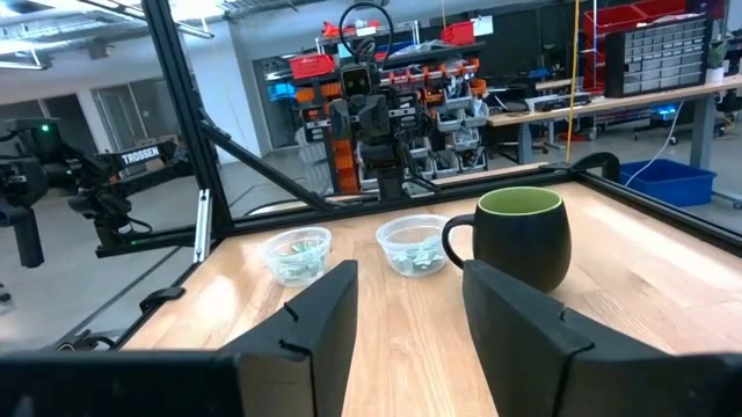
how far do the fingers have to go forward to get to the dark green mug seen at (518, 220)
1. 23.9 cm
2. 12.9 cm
1. 23.9 cm
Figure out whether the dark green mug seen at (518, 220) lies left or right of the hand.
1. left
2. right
2. right
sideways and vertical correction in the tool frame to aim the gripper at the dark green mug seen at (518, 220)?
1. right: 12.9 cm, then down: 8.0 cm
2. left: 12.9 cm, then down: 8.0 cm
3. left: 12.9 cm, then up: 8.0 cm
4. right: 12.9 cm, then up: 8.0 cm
1. right: 12.9 cm, then down: 8.0 cm
